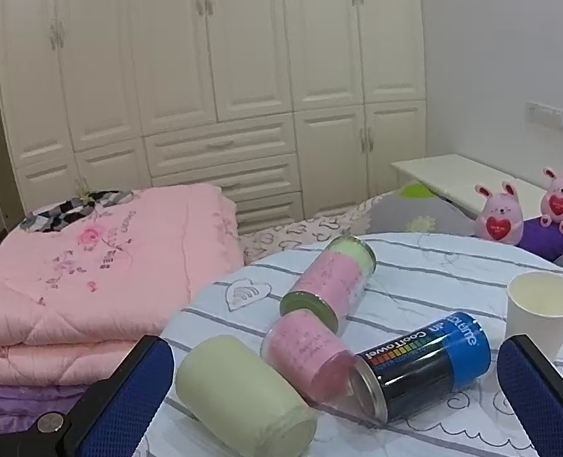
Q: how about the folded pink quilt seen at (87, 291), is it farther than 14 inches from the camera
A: yes
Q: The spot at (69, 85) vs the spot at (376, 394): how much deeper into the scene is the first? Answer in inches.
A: Around 56.3 inches deeper.
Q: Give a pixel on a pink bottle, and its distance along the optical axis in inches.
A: (307, 358), 12.4 inches
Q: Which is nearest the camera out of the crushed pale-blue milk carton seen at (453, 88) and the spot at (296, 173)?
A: I'd need a view that shows the crushed pale-blue milk carton, and this one doesn't.
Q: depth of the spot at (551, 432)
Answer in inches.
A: Close to 2.6 inches.
